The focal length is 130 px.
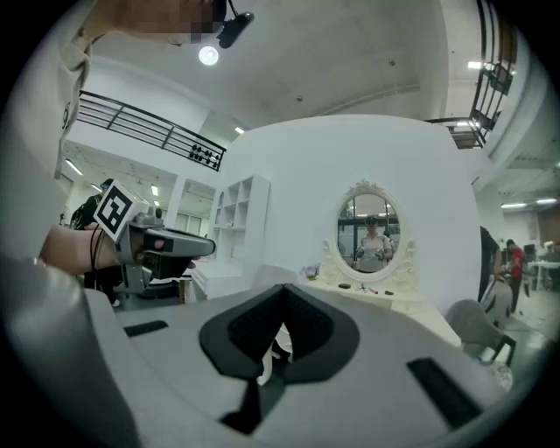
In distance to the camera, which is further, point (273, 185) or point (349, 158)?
point (273, 185)

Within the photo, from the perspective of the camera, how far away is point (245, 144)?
2.605 meters

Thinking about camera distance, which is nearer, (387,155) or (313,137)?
(387,155)

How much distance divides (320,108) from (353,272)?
17.018 ft

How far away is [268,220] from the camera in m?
1.534

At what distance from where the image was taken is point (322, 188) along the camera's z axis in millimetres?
1125

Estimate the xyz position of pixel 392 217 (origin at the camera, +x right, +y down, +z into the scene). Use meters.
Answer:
(0.734, -0.022, 0.730)

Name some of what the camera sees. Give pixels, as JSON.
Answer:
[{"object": "oval mirror", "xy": [369, 232]}]

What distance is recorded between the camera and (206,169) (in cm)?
310.2

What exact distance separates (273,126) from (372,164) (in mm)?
1883

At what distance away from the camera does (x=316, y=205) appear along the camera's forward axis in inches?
44.76

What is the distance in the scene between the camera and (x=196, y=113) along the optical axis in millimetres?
3143

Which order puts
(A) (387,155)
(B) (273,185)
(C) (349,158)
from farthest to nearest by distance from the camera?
(B) (273,185) → (C) (349,158) → (A) (387,155)

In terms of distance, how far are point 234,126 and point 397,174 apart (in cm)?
512.2

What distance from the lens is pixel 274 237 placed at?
1.406 meters

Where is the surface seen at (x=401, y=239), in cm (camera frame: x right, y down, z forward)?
(73.4, 11.4, 64.9)

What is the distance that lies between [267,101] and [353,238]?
521.1cm

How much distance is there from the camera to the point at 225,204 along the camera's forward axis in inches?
72.87
